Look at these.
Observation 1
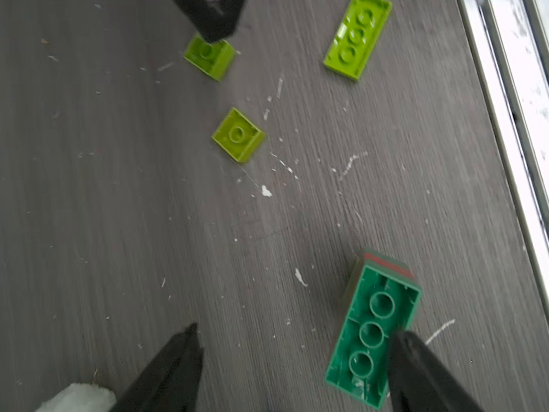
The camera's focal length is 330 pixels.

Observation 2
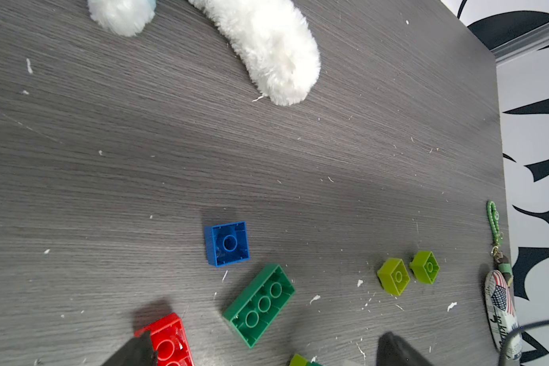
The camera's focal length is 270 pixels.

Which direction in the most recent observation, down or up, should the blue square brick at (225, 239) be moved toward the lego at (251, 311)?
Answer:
Down
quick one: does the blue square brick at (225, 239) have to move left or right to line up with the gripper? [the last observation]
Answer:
Right
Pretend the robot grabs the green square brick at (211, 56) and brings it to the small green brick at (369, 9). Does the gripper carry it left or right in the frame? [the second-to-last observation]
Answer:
Right
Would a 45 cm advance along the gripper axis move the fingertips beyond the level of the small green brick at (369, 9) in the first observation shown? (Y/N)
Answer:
Y
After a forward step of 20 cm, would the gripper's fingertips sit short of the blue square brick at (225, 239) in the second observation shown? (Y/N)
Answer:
N
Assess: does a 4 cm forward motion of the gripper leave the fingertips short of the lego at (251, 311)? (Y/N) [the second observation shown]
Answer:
Y
